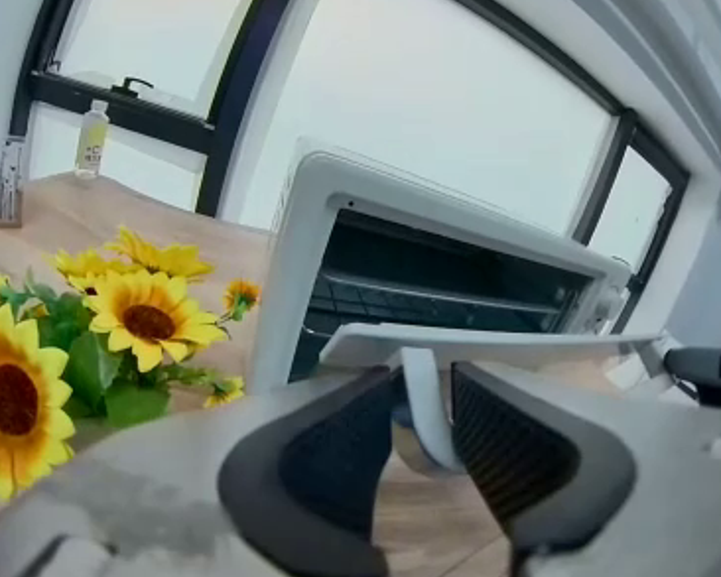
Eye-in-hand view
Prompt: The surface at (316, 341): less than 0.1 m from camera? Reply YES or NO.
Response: NO

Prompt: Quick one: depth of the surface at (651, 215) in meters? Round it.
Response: 1.33 m

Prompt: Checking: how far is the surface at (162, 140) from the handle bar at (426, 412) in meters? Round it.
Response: 1.16 m

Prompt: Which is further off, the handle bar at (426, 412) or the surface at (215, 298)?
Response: the surface at (215, 298)

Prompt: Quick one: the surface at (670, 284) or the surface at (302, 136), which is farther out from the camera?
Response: the surface at (670, 284)

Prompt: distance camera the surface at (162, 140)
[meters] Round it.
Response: 0.86 m

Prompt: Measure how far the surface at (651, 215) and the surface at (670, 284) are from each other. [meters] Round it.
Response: 0.49 m

